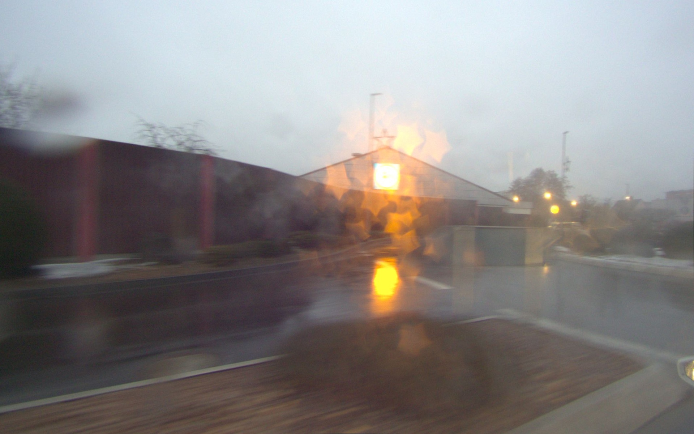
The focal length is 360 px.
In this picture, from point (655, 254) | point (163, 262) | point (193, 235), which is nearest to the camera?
point (163, 262)

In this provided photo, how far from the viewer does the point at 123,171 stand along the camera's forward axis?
9.24 meters

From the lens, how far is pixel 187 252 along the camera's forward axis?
911 cm

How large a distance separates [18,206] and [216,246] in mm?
3810

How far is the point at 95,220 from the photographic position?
890 cm

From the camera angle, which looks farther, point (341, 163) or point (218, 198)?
point (341, 163)

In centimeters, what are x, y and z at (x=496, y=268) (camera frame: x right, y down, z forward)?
(151, 48, 366)

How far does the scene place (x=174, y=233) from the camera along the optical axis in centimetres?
968

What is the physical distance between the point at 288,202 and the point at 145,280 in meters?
5.94

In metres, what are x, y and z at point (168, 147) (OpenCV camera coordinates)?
(-5.10, -1.96, 10.03)

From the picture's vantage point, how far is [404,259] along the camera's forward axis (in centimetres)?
2785

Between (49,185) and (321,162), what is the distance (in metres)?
26.9

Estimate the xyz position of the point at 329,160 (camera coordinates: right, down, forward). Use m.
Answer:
(-1.93, -5.49, 34.65)

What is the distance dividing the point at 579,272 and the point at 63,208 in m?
16.9

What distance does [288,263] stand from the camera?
32.7 feet

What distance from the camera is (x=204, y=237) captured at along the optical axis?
11.0 meters

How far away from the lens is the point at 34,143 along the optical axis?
26.7ft

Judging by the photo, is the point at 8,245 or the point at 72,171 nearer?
the point at 8,245

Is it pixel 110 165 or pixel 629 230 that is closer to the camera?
pixel 110 165

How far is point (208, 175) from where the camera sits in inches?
435

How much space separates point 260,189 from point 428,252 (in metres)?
7.71

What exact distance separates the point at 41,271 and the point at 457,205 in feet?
92.4

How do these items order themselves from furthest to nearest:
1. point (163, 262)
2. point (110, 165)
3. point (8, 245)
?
point (110, 165), point (163, 262), point (8, 245)
